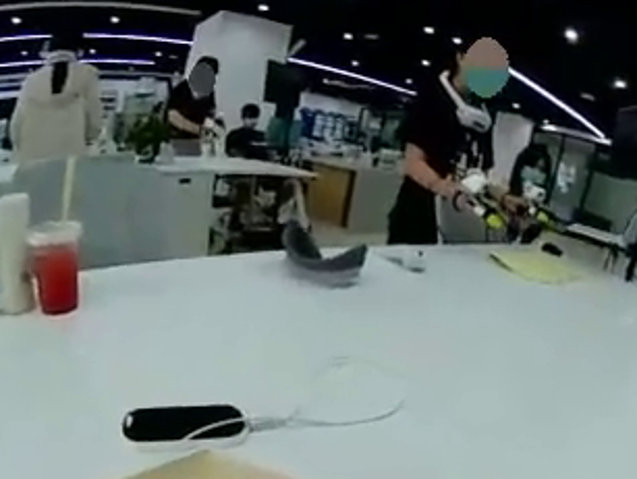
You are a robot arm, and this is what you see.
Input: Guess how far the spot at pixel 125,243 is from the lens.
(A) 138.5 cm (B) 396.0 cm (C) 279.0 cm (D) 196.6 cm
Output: A
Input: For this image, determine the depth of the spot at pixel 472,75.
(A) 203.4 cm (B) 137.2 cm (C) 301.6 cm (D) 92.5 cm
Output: B
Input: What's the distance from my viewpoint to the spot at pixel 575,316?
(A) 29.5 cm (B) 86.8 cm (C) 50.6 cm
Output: B
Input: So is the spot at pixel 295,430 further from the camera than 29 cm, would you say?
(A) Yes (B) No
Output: A
